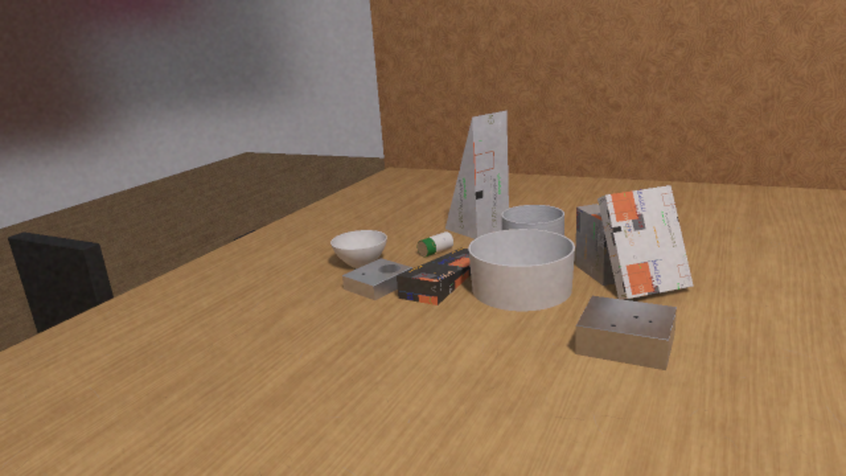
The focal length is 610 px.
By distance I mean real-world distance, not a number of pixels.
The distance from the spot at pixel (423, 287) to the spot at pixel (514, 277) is 0.116 m.
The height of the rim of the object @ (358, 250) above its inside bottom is 0.033 m.
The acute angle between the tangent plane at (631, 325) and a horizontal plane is 0°.
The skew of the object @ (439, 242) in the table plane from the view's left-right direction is 39°.
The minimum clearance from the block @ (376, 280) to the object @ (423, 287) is 0.008 m.
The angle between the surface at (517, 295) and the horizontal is 87°.
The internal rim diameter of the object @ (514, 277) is 0.125 m.
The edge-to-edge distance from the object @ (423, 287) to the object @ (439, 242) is 0.009 m.
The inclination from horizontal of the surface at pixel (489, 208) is 90°.
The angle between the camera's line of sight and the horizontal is 20°.
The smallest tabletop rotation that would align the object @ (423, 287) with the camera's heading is 30°.
